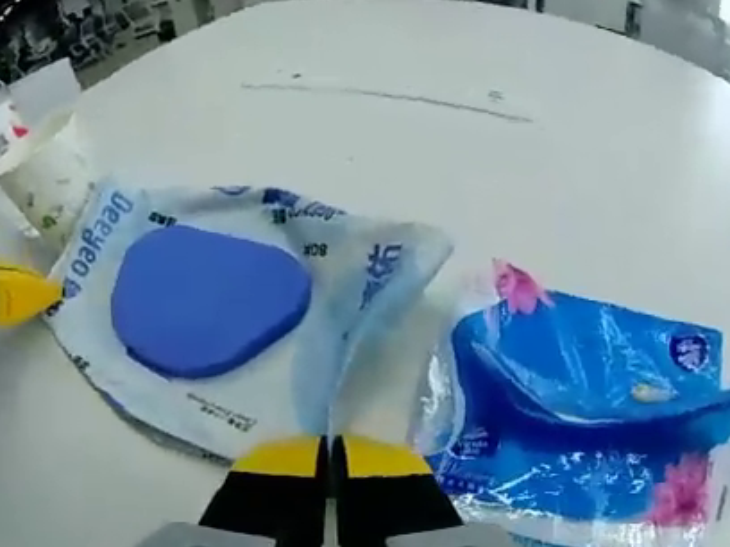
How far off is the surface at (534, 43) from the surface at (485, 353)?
48.5 cm

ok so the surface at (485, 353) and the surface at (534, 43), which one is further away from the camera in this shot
the surface at (534, 43)

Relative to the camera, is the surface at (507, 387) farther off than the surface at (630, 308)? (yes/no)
no

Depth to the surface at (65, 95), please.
134.3 cm

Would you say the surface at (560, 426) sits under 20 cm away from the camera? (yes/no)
yes

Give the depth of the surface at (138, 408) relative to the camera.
12.7 cm

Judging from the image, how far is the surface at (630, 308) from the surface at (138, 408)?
22.3 cm

